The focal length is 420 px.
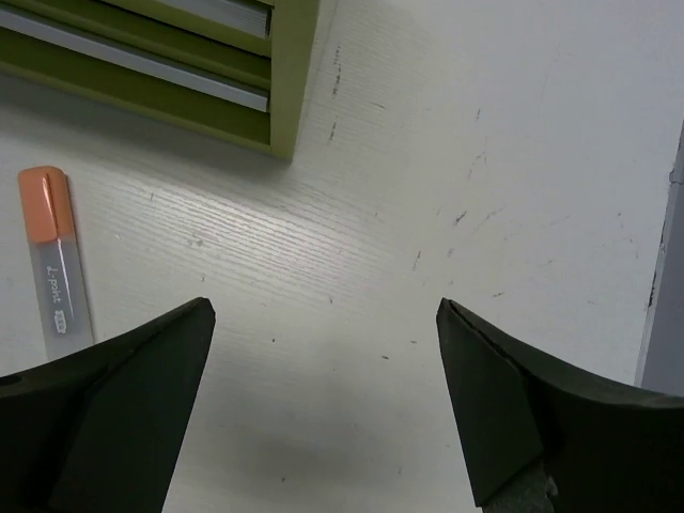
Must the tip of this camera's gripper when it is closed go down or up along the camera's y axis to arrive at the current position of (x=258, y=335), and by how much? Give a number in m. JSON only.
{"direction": "down", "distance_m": 0.029}

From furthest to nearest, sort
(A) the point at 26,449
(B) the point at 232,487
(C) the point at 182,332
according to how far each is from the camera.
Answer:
(B) the point at 232,487 > (C) the point at 182,332 > (A) the point at 26,449

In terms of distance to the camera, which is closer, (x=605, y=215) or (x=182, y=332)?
(x=182, y=332)

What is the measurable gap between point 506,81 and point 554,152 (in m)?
0.064

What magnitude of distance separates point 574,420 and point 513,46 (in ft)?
1.073

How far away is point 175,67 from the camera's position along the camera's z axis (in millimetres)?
195

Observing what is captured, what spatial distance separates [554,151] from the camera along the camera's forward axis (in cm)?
31.3

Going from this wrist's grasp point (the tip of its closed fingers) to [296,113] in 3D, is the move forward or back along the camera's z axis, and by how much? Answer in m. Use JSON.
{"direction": "forward", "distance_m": 0.060}

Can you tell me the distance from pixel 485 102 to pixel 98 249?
0.281m

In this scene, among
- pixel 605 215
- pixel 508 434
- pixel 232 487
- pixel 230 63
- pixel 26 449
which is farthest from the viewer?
pixel 605 215

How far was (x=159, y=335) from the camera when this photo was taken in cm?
10.7

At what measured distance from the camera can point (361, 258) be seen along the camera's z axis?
11.02 inches

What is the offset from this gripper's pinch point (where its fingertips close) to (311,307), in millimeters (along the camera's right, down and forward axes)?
(-14, 12, 122)

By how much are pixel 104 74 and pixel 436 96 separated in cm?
21.6

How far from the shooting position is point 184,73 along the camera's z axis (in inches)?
7.72

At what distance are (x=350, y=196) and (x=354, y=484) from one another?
188mm

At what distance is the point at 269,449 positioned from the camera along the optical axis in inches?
10.22

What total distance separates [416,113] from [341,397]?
20.1 centimetres

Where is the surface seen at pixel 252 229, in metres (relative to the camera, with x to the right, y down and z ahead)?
(-0.058, -0.022, 0.269)

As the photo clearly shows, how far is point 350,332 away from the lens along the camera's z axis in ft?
0.900

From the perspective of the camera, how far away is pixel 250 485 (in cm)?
25.6

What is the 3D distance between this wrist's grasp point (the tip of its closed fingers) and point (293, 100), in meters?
0.105

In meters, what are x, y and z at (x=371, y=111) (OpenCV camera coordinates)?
(0.020, -0.105, 0.290)

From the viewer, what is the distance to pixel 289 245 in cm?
27.2

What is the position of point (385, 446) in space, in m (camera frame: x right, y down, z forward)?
(0.028, 0.120, 0.272)

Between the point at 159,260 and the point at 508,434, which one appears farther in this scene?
the point at 159,260

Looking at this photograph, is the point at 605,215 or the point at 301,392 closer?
the point at 301,392
